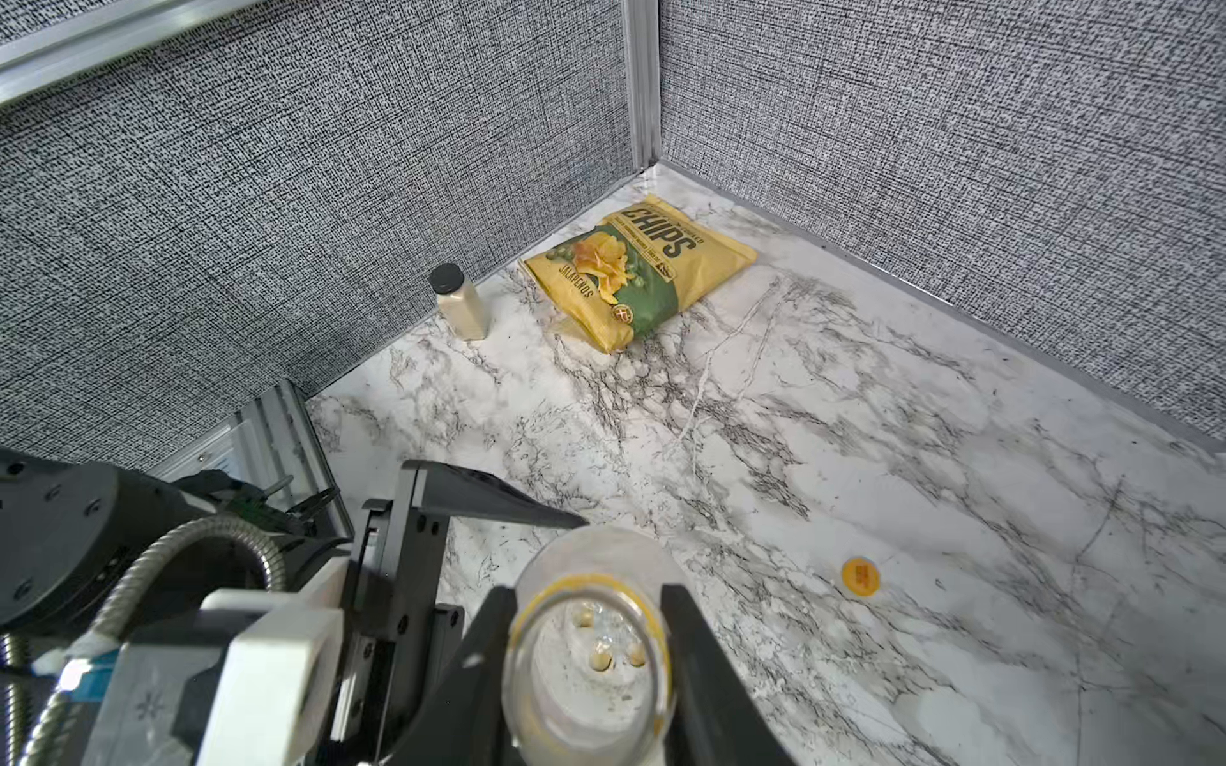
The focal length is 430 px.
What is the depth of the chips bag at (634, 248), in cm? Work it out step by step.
Real size ≈ 16.1 cm
Edge pixels: (613, 213), (672, 314)
Size in pixels = √((672 − 613)² + (314 − 213)²) = 117 px
Depth = focal length × real size ÷ size in pixels = 430 × 16.1 ÷ 117 = 59.2 cm
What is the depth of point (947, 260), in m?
0.543
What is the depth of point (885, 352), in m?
0.519
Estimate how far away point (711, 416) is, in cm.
50.8
